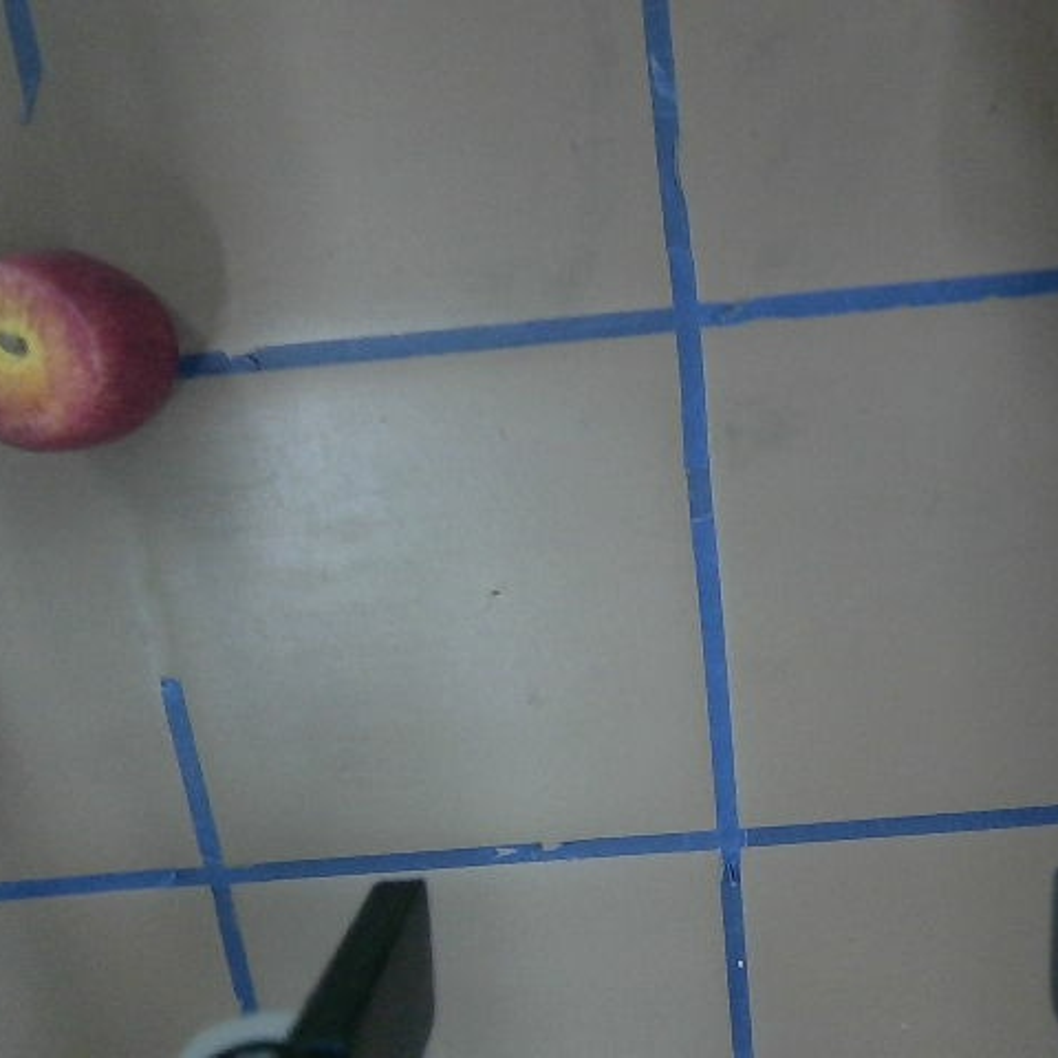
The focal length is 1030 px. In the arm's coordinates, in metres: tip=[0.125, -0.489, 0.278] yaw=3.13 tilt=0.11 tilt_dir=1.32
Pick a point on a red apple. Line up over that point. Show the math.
Red apple: pixel (65, 347)
Where the gripper would land: (704, 523)
Offset right in the image: about -0.225 m
Offset up in the image: about 0.082 m
Image right, in the arm's axes = (cos(yaw), sin(yaw)) = (cos(3.13), sin(3.13)) = (-1.000, 0.012)
Image up, in the arm's axes = (-sin(yaw), cos(yaw)) = (-0.012, -1.000)
Move = offset right * image right + offset up * image up = -0.225 * (-1.000, 0.012) + 0.082 * (-0.012, -1.000) = (0.224, -0.085) m
Target = tip + move = (0.125, -0.489) + (0.224, -0.085) = (0.349, -0.574) m
Length of the move = sqrt(0.224^2 + (-0.085)^2) = 0.240 m
Lined up before the move (within 0.02 m)? 0.240 >= 0.02, so no
